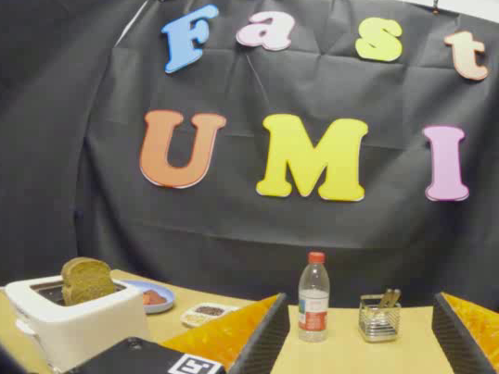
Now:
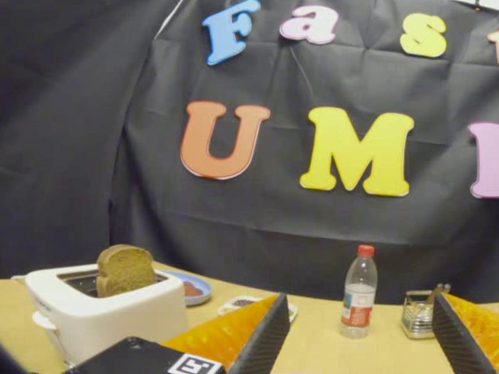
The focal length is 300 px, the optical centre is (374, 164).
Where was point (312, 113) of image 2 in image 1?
[266, 120]
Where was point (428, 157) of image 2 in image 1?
[382, 162]
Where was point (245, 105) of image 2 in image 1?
[201, 114]
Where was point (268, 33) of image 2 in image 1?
[225, 40]
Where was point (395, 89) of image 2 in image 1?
[350, 94]
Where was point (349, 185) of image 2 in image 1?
[304, 191]
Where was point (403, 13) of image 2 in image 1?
[360, 17]
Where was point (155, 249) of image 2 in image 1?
[119, 258]
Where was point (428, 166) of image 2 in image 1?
[383, 170]
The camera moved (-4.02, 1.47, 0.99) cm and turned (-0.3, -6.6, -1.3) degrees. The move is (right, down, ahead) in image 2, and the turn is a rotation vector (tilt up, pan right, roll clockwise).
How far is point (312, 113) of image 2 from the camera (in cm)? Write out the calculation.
In image 1: (266, 120)
Lens distortion: too large to triangulate
Estimated depth ≈ 99.7 cm
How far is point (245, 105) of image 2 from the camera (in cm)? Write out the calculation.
In image 1: (201, 114)
Lens distortion: too large to triangulate
Estimated depth ≈ 97.2 cm
